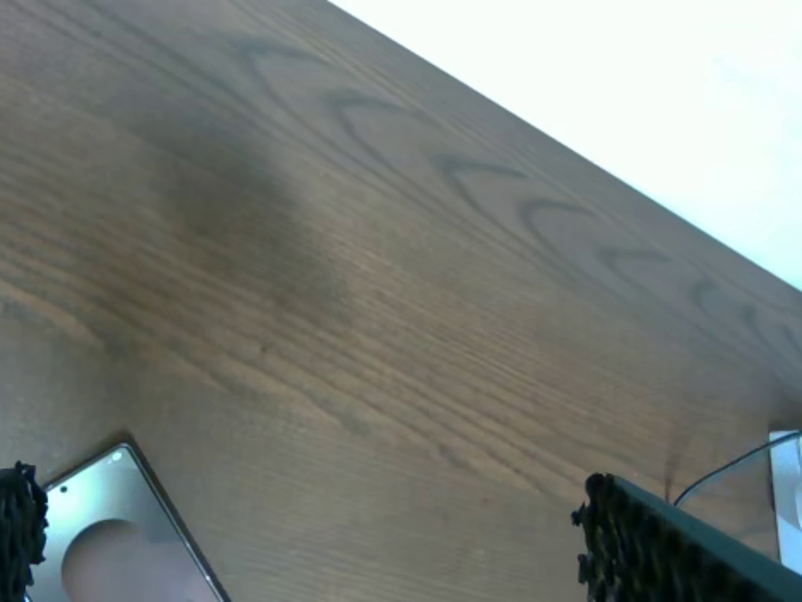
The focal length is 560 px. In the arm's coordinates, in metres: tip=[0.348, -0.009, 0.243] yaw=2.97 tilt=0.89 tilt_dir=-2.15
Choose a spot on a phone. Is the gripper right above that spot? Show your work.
Phone: at (123, 566)
Where the gripper would land: (126, 502)
Error right in the image ≈ 0.004 m
Error up in the image ≈ -0.033 m
Image right, in the arm's axes = (cos(yaw), sin(yaw)) = (cos(2.97), sin(2.97)) = (-0.985, 0.171)
Image up, in the arm's axes = (-sin(yaw), cos(yaw)) = (-0.171, -0.985)
Move = error right · image right + error up · image up = 0.004 · (-0.985, 0.171) + (-0.033) · (-0.171, -0.985) = (0.002, 0.033) m
Goal = tip + move = (0.348, -0.009) + (0.002, 0.033) = (0.350, 0.024) m
Length of the move = √(0.002² + 0.033²) = 0.033 m
Lined up (within 0.02 m)? 0.033 ≥ 0.02, so no
